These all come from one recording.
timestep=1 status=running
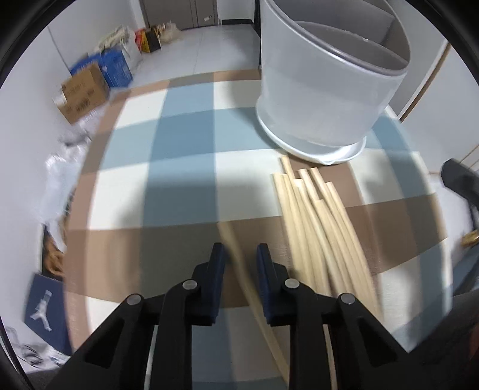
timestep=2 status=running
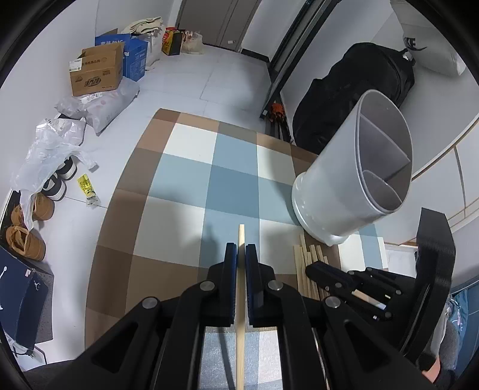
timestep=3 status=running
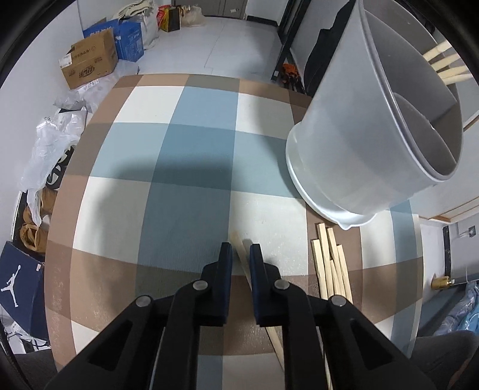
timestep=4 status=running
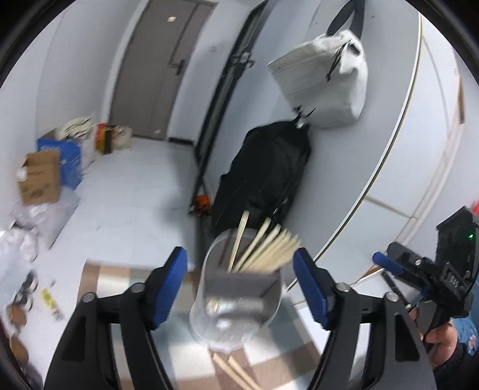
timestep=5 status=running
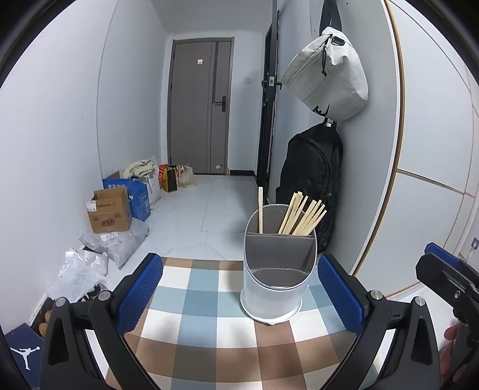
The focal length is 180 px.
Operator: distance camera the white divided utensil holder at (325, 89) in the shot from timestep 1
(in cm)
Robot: Approximately 8.1 centimetres
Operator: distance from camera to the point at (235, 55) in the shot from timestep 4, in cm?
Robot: Approximately 68.8 centimetres
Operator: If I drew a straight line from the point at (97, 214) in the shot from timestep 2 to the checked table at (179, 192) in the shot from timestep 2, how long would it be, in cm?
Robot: Approximately 52.4 centimetres
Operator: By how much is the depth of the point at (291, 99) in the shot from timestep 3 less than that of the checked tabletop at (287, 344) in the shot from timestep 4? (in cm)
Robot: 7.7 centimetres
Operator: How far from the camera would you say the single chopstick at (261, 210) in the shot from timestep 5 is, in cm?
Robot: Approximately 28.9 centimetres
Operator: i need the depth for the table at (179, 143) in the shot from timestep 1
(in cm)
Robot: Approximately 16.9 centimetres
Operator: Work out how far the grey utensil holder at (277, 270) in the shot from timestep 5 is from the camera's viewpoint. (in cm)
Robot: Approximately 24.6 centimetres
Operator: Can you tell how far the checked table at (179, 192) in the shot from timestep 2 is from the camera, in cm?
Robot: Approximately 19.0 centimetres
